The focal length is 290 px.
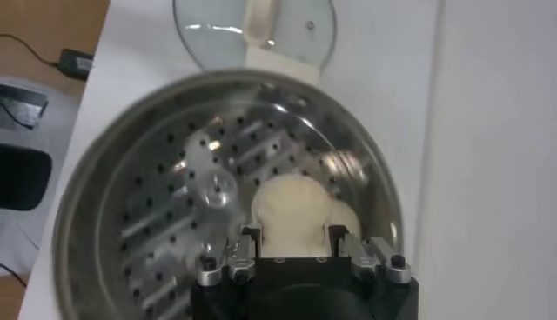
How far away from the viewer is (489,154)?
571 mm

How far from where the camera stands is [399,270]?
0.479 ft

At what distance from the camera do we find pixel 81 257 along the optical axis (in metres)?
0.242

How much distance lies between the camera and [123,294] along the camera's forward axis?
10.64 inches

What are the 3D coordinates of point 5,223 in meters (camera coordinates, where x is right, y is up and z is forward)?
(-0.781, -0.171, 0.812)

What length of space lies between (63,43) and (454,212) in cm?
137.3

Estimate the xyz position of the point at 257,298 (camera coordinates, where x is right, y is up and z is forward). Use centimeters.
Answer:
(-1.1, -6.3, 13.3)

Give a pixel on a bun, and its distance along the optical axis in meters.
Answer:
(291, 213), 0.225 meters

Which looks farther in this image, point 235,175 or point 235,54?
point 235,54

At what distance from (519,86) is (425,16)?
251mm

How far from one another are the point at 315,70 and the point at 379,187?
0.135m

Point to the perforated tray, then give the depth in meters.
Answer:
(184,216), 0.295 meters

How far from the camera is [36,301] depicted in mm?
379

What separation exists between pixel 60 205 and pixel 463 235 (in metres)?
0.615

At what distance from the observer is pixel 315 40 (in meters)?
0.519

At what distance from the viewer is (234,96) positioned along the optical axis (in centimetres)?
30.6

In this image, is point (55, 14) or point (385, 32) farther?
point (55, 14)

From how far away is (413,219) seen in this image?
0.524 metres

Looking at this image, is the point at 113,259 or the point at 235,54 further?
the point at 235,54
